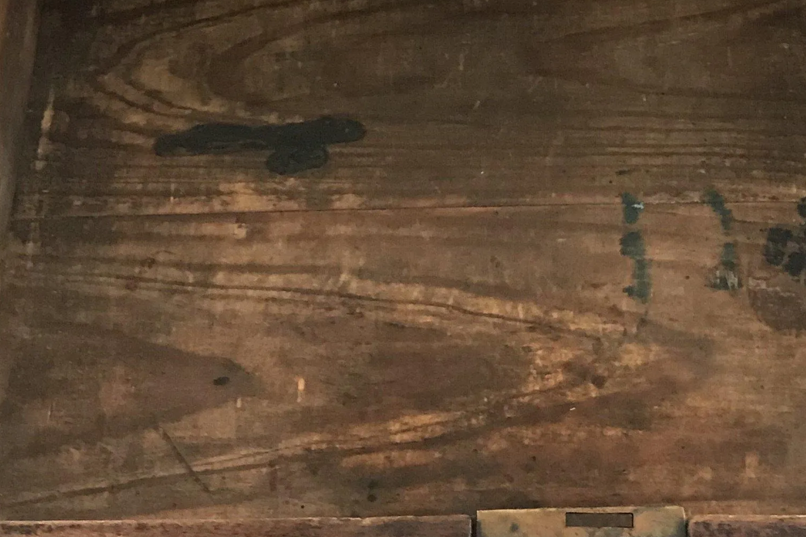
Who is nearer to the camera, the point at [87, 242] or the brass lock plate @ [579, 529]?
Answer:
brass lock plate @ [579, 529]
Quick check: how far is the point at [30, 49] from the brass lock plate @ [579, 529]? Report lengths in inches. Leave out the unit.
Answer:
13.2
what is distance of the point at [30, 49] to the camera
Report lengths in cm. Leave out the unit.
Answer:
94.0
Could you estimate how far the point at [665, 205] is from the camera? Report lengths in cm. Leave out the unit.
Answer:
92.3
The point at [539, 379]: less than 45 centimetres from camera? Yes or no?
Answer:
No
